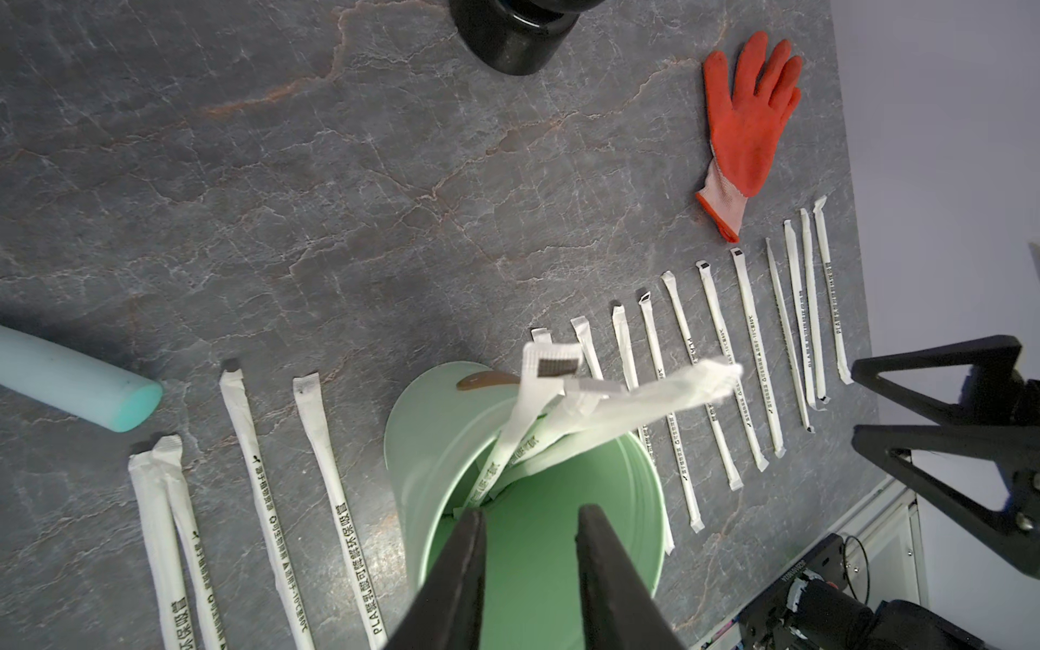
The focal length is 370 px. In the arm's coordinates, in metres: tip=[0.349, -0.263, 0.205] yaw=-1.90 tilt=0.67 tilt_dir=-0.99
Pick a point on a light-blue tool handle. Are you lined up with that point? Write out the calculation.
Light-blue tool handle: at (110, 396)
Where the gripper would land if it went straight down: (413, 406)
Error right in the image ≈ -0.145 m
Error up in the image ≈ 0.022 m
Image right, in the arm's axes = (cos(yaw), sin(yaw)) = (cos(-1.90), sin(-1.90)) = (-0.323, -0.946)
Image up, in the arm's axes = (-sin(yaw), cos(yaw)) = (0.946, -0.323)
Move = error right * image right + error up * image up = -0.145 * (-0.323, -0.946) + 0.022 * (0.946, -0.323) = (0.068, 0.130) m
New position = tip + move = (0.349, -0.263) + (0.068, 0.130) = (0.417, -0.133) m
Distance to move = sqrt(0.068^2 + 0.130^2) = 0.147 m
Lined up (within 0.02 m)? 0.147 >= 0.02, so no
